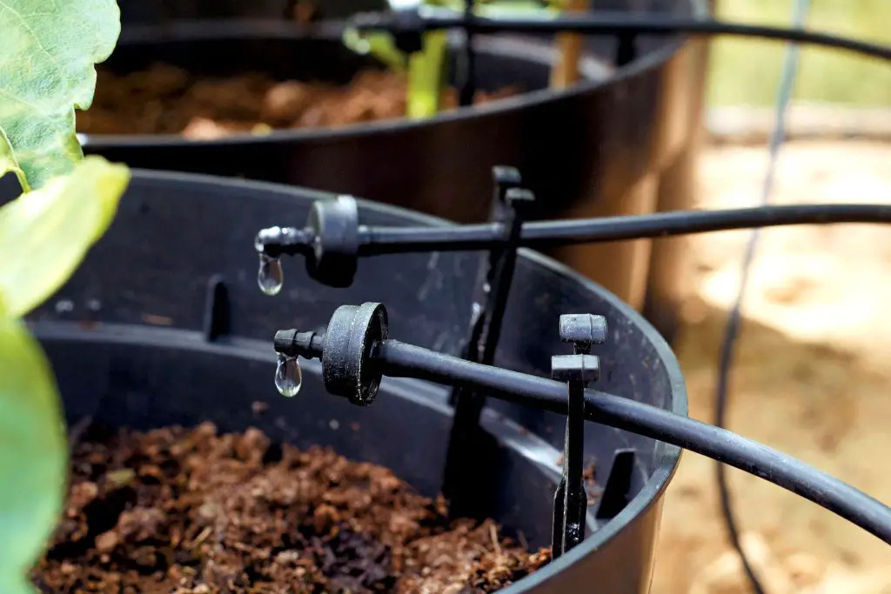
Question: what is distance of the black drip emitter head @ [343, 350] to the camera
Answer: approx. 38.4 cm

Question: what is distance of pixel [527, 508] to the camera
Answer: approx. 44.9 cm

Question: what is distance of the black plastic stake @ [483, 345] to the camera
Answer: approx. 44.6 cm

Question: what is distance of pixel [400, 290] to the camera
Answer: approx. 47.8 cm

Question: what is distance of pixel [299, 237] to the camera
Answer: approx. 43.2 cm

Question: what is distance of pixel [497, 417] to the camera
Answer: approx. 46.5 cm

